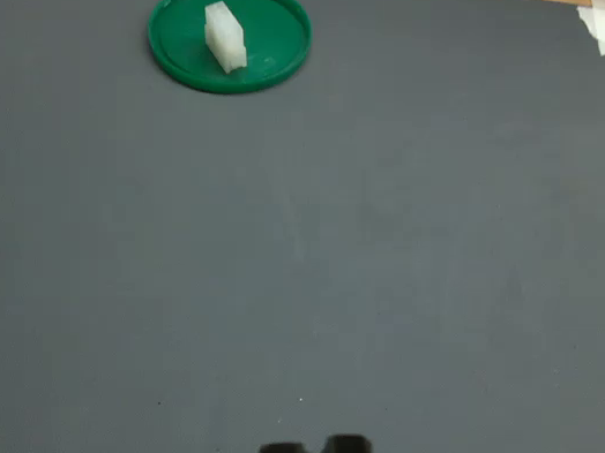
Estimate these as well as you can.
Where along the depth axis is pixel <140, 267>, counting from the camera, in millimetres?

298

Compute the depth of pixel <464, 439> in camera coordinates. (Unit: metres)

0.264

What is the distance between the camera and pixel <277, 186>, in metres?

0.331

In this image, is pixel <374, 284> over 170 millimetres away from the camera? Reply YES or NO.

YES.

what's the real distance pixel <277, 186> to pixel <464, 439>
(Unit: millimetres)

139

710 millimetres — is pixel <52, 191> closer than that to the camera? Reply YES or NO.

YES.

